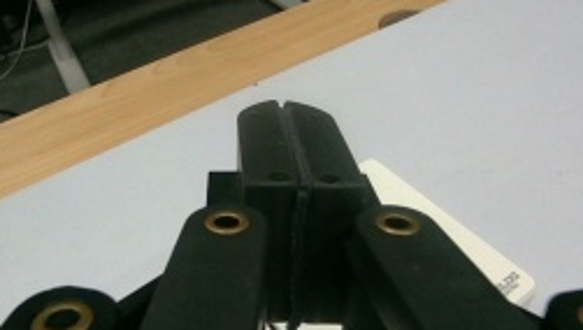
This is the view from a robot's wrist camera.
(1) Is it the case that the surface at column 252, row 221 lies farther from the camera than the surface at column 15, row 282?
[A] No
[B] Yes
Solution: [A]
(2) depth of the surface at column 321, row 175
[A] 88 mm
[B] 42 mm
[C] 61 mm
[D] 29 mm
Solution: [A]
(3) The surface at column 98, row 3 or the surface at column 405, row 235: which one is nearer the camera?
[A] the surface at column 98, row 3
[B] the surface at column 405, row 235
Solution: [B]
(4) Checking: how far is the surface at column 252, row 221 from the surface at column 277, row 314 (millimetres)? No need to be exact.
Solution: 24 mm
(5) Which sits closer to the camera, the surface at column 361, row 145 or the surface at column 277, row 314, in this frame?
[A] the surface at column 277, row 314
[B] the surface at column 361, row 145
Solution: [A]
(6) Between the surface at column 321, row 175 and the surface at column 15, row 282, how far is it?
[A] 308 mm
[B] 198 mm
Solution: [B]
